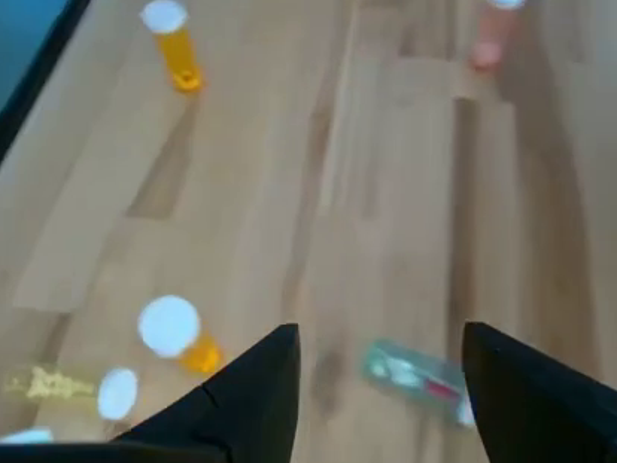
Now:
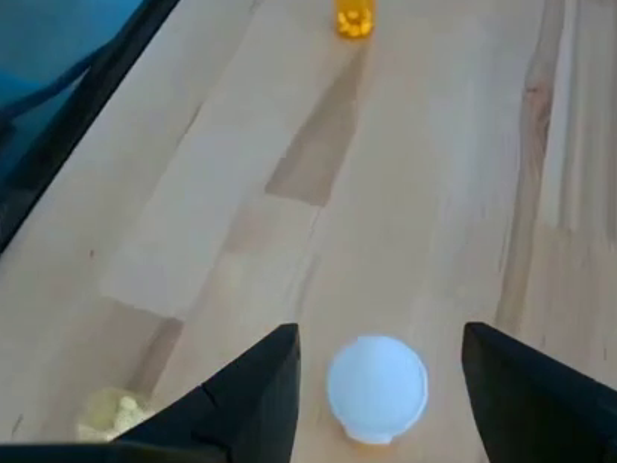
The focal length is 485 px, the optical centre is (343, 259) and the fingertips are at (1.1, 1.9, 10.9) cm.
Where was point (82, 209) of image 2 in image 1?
out of view
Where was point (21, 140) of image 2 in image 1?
out of view
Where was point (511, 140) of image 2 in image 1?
[301, 156]
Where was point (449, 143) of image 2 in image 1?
[257, 164]
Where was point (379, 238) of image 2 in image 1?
[207, 239]
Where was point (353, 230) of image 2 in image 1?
[190, 234]
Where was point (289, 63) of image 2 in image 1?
[141, 116]
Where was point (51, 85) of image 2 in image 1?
out of view
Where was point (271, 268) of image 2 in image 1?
[134, 269]
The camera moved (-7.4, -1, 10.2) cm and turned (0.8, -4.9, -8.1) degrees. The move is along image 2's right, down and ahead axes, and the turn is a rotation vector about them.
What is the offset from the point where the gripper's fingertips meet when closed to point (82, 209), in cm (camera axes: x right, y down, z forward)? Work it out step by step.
Same point in image 1: out of view, so can't triangulate
Depth: about 22.4 cm
Right of the camera = (x - centre x) * depth / focal length = (82 - 343) * 22.4 / 485 = -12.1 cm
Down from the camera = (y - centre y) * depth / focal length = (209 - 259) * 22.4 / 485 = -2.3 cm
Offset = (right, down, depth) - fingertips = (-12.1, -2.3, 22.4) - (1.1, 1.9, 10.9) = (-13.2, -4.2, 11.5) cm
Between the fingers? no
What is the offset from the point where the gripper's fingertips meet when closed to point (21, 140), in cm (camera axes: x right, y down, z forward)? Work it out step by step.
Same point in image 1: out of view, so can't triangulate
Depth: about 22.8 cm
Right of the camera: about -15.3 cm
Down from the camera: about -5.7 cm
Offset = (right, down, depth) - fingertips = (-15.3, -5.7, 22.8) - (1.1, 1.9, 10.9) = (-16.4, -7.6, 11.9) cm
Between the fingers? no
